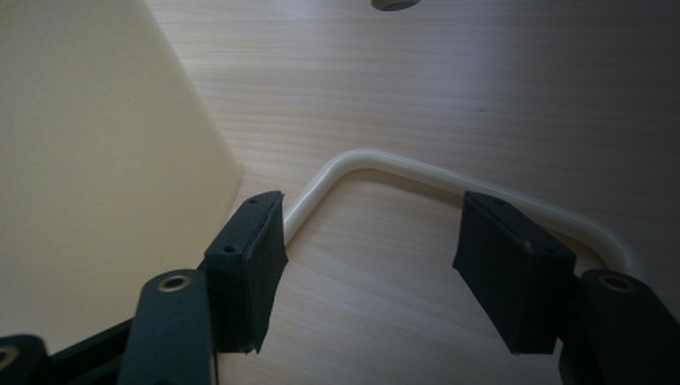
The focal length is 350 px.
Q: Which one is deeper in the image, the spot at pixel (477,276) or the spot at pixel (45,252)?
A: The spot at pixel (45,252).
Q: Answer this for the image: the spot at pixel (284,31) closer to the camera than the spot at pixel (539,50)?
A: No.
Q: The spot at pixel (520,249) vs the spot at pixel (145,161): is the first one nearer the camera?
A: Yes.
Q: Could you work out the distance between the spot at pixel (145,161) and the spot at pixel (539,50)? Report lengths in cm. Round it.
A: Looks like 26 centimetres.
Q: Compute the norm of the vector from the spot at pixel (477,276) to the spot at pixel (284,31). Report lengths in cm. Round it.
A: I get 31 centimetres.
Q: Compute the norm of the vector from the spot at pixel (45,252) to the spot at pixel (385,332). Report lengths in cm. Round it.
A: 14 centimetres
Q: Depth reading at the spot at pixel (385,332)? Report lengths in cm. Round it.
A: I'd estimate 16 centimetres.
